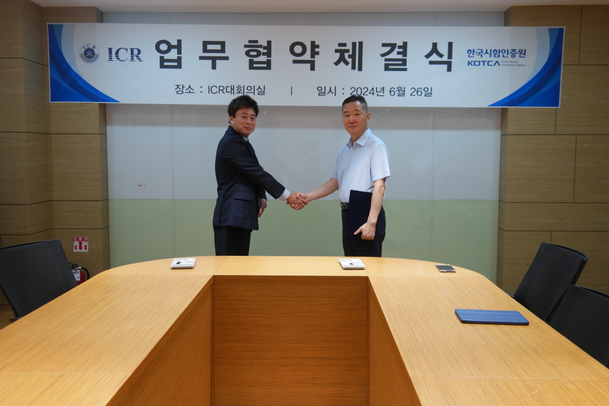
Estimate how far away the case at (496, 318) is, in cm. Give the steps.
Edge pixels: (457, 315), (525, 318)
Actual size ≈ 26.2 cm
Apparent size = √((525 − 457)² + (318 − 315)²) = 68 px
Focal length ≈ 610 px
Depth = focal length × actual size ÷ apparent size = 610 × 26.2 ÷ 68 = 235.0 cm
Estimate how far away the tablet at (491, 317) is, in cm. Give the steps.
Edge pixels: (457, 315), (525, 318)
Actual size ≈ 26.4 cm
Apparent size = √((525 − 457)² + (318 − 315)²) = 68 px
Depth = focal length × actual size ÷ apparent size = 610 × 26.4 ÷ 68 = 236.8 cm
